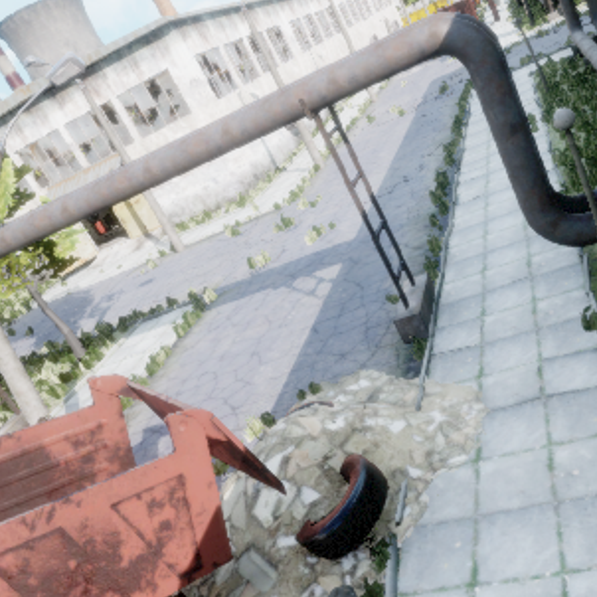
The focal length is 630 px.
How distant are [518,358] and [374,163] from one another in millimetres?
19813

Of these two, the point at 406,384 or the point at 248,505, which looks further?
the point at 406,384

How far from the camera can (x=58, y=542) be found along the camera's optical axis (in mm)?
6373

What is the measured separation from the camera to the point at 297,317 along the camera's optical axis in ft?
54.8

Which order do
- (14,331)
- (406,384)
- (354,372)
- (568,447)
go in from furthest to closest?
1. (14,331)
2. (354,372)
3. (406,384)
4. (568,447)

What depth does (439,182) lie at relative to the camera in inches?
777

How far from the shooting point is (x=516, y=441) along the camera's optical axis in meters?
8.65

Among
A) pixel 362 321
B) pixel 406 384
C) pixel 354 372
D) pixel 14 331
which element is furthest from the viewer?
pixel 14 331

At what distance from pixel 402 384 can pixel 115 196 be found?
6733 mm

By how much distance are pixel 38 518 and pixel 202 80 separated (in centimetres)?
3157

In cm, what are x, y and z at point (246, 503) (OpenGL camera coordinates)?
(-73, -297, -938)

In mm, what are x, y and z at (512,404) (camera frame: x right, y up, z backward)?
(3249, -1580, -9322)

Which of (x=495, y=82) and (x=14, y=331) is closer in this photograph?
(x=495, y=82)

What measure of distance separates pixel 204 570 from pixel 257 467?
122 centimetres

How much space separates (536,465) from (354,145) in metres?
29.2

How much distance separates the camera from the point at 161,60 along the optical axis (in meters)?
34.0

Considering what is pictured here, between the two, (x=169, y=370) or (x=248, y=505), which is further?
(x=169, y=370)

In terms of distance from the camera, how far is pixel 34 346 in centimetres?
2846

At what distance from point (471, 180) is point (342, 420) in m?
12.5

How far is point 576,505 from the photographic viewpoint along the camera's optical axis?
23.8ft

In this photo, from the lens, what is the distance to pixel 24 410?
1395 cm

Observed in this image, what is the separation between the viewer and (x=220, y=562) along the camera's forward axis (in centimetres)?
728

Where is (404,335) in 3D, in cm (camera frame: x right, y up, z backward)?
(214, -71, -1247)
